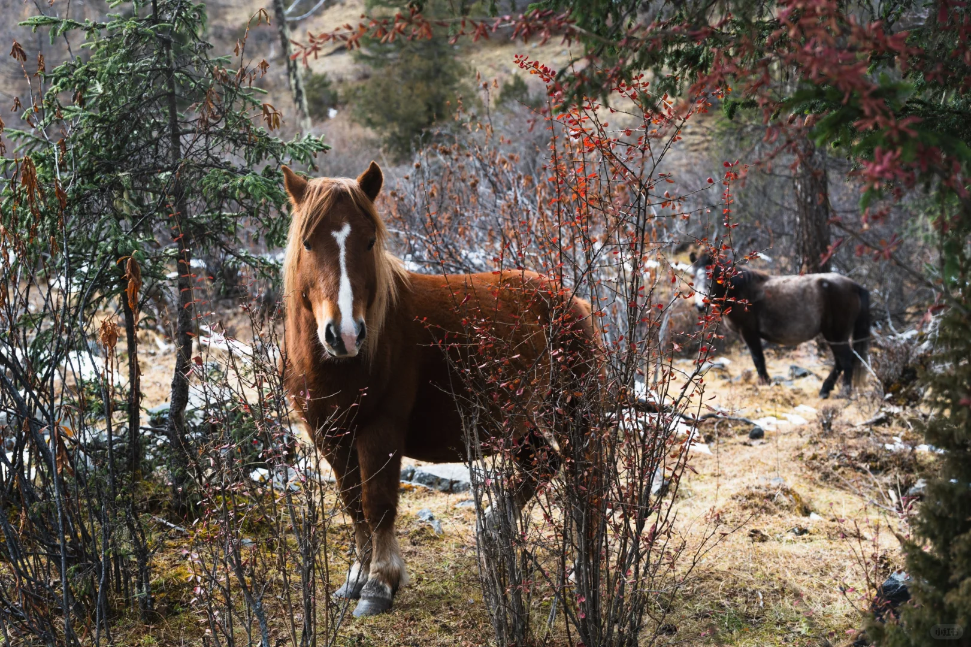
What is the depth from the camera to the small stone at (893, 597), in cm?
321.1
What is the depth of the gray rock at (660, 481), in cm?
560.5
